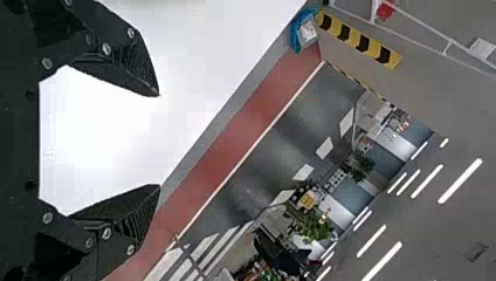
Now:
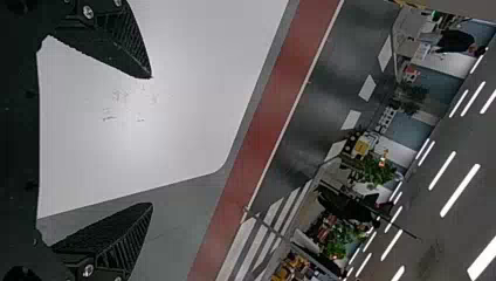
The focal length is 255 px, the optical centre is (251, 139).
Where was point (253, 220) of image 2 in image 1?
[179, 251]
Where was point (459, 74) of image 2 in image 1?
[402, 157]
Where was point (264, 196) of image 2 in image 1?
[200, 227]
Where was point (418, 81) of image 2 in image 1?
[369, 153]
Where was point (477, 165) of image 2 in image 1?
[400, 244]
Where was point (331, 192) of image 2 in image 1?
[268, 238]
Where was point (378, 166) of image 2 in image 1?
[318, 223]
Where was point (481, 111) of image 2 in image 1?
[412, 196]
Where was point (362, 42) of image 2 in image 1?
[329, 107]
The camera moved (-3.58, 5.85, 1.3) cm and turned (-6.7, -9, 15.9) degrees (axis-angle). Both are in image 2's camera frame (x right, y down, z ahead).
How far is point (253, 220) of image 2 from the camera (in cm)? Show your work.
Match in image 1: (179, 251)
Lens distortion: small
With the camera's turn undone = (179, 251) rotated by (6.7, 9, -15.9) degrees = (249, 224)
Parallax in x = 249 − 253 = -4 px, too small to triangulate
Depth by eye ≈ 400.5 cm
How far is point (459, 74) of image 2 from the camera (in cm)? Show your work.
Match in image 1: (402, 157)
Lens distortion: small
With the camera's turn undone = (402, 157) rotated by (6.7, 9, -15.9) degrees = (458, 74)
Parallax in x = 458 − 459 = -1 px, too small to triangulate
Depth by eye ≈ 1128.0 cm
